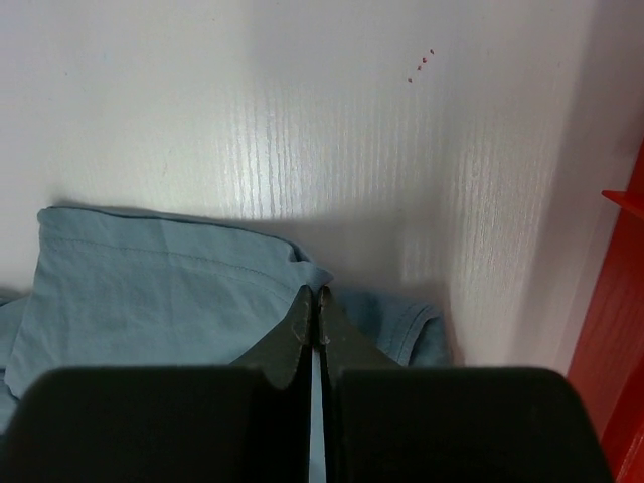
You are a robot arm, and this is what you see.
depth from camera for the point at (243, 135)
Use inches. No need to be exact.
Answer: around 7 inches
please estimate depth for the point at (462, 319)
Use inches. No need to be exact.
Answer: around 7 inches
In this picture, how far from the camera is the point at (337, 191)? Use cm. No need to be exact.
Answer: around 18 centimeters
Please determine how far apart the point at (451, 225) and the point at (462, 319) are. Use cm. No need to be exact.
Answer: around 5 centimeters
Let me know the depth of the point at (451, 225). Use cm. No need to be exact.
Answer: around 17 centimeters
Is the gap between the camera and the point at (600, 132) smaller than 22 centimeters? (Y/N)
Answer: Y
